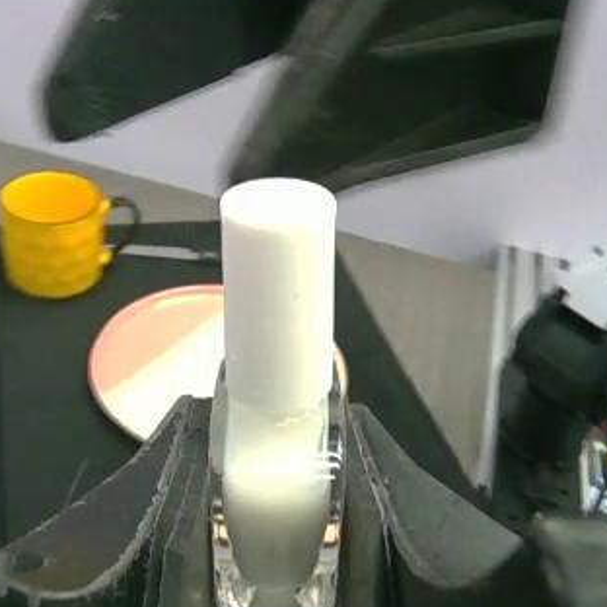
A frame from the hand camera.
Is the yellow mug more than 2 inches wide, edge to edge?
Yes.

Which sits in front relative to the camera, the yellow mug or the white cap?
The white cap.

